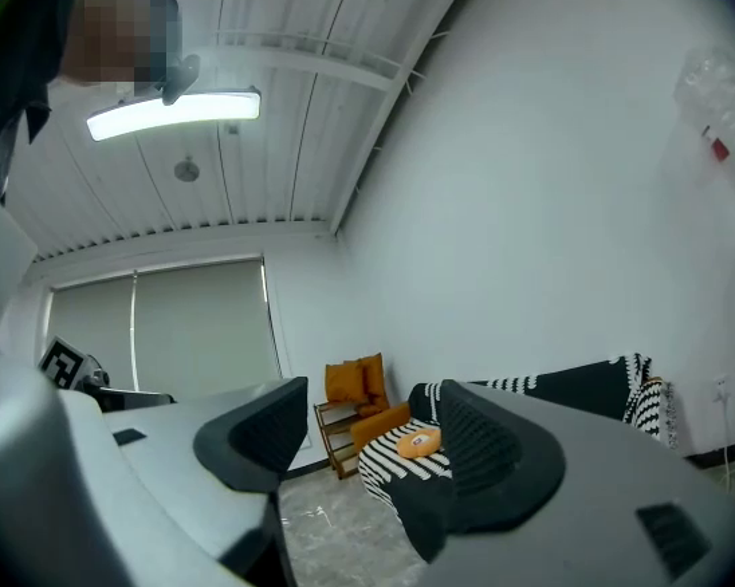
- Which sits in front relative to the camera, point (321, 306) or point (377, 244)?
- Point (377, 244).
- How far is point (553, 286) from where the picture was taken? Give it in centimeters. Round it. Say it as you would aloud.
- Sixty-nine centimetres.
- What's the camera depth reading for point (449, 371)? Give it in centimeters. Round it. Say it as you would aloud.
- One hundred thirty-two centimetres.
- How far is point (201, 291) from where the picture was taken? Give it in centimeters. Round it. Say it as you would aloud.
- Two hundred three centimetres.
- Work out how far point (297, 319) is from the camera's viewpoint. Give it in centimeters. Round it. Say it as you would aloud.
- Two hundred twenty centimetres.
